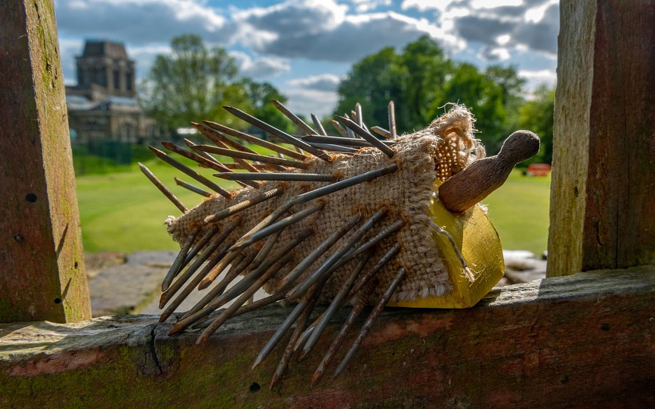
Q1. What's the distance to the yellow wrapped block from the camera position?
A1. 9.7 inches

